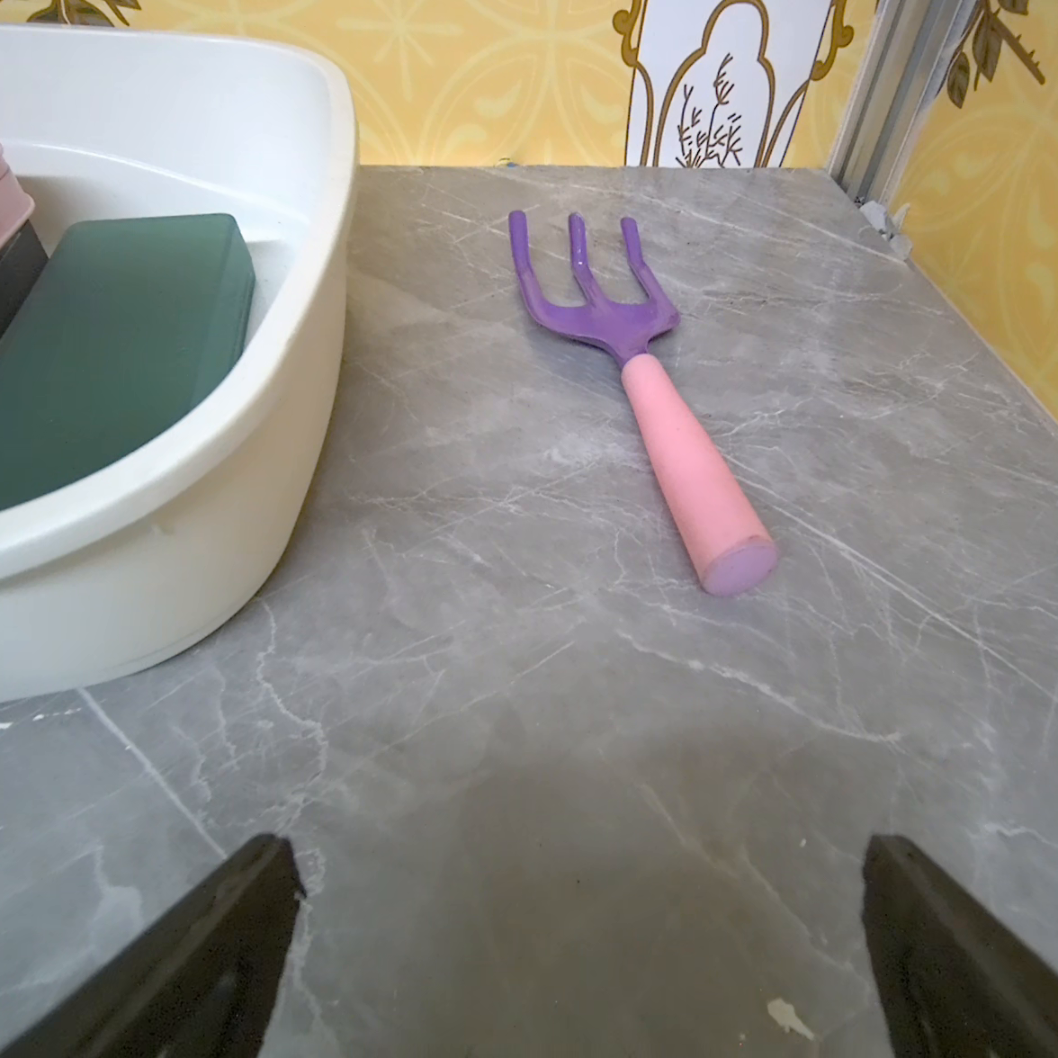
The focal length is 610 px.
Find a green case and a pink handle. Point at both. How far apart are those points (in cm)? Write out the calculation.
Green case: pixel (121, 344), depth ≈ 21.7 cm
Pink handle: pixel (727, 542), depth ≈ 19.1 cm
Difference in the image plane ≈ 21.9 cm
Depth difference = 21.7 − 19.1 = 2.6 cm
Total distance = √(difference in the image plane² + depth difference²) = √(21.9² + 2.6²) = 22.1 cm
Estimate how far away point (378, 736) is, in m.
0.170
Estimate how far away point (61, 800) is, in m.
0.154
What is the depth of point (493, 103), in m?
0.410
